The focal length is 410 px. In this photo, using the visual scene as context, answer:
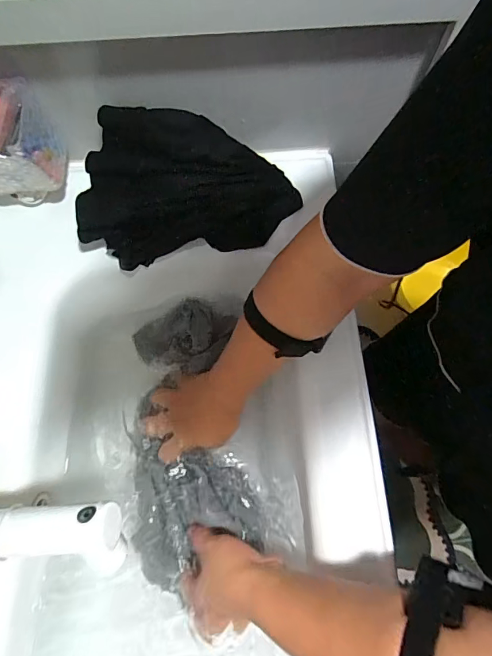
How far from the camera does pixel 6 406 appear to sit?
502 mm

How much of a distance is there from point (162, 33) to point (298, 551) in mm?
524

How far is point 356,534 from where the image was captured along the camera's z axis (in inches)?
17.24

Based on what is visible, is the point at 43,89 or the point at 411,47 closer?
the point at 411,47

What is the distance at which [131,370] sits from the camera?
56.9 centimetres

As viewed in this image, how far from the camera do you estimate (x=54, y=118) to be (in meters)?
0.46

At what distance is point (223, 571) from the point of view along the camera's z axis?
0.40m

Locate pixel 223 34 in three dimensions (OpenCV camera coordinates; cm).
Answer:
(-2.2, -27.6, 33.3)

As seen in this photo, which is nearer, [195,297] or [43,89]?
[43,89]

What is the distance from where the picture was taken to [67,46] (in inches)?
13.49

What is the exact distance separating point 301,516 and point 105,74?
509mm

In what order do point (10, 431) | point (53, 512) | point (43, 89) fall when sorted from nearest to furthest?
point (53, 512)
point (43, 89)
point (10, 431)

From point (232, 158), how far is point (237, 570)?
40.1cm

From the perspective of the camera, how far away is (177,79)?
1.304 feet

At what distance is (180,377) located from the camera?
0.55 meters

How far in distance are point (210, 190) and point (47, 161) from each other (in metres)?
0.19

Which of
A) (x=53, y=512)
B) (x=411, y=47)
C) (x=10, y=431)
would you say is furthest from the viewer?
(x=10, y=431)

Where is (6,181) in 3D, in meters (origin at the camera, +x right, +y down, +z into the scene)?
(-0.277, -0.176, 0.449)

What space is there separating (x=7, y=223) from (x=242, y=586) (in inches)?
18.69

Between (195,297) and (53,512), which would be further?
(195,297)

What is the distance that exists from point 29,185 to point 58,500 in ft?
1.16

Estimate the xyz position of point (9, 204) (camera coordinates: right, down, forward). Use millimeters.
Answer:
(-313, -172, 522)

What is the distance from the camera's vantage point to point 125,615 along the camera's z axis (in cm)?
51.9
